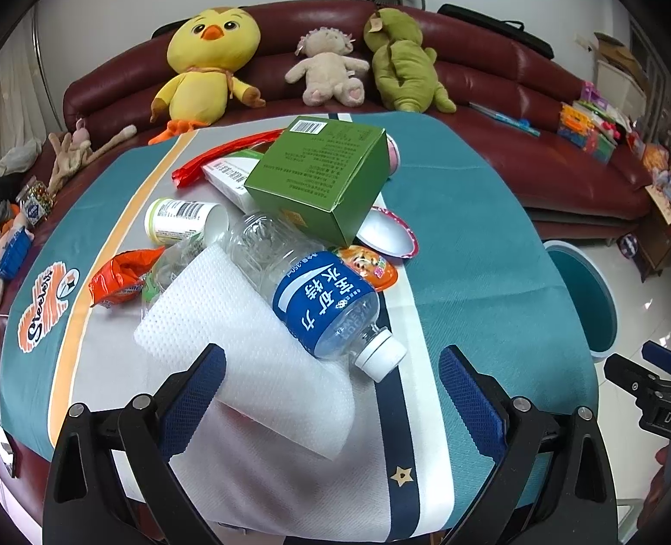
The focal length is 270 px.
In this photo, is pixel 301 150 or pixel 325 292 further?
pixel 301 150

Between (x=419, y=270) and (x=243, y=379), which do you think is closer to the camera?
(x=243, y=379)

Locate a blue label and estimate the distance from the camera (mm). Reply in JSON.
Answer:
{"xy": [313, 292], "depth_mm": 159}

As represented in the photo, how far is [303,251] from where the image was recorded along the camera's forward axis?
0.189 metres

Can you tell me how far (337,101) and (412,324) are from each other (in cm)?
75.7

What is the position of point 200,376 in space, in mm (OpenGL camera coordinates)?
(-50, -38, -84)

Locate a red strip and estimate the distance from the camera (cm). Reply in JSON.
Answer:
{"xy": [202, 163], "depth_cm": 31.4}

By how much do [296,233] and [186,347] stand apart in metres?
0.122

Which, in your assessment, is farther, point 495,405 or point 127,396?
point 127,396

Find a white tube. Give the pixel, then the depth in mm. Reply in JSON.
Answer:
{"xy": [180, 220], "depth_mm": 224}

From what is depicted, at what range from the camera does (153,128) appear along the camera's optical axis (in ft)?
2.356

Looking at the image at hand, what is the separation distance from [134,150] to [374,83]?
2.609ft

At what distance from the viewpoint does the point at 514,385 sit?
0.160m

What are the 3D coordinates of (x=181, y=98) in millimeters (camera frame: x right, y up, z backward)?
(-477, 547, -593)

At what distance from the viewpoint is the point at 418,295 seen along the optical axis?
8.48 inches

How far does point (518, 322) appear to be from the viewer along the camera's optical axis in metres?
0.194

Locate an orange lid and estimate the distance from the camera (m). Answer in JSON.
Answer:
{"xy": [368, 268], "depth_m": 0.215}

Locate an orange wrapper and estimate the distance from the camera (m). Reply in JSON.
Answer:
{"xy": [118, 277], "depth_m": 0.178}

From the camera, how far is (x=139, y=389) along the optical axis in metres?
0.157

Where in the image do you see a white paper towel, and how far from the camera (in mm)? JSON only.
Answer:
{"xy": [247, 352], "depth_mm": 126}

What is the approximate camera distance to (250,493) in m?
0.120

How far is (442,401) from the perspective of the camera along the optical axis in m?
0.159

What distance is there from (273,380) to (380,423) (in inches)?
3.16
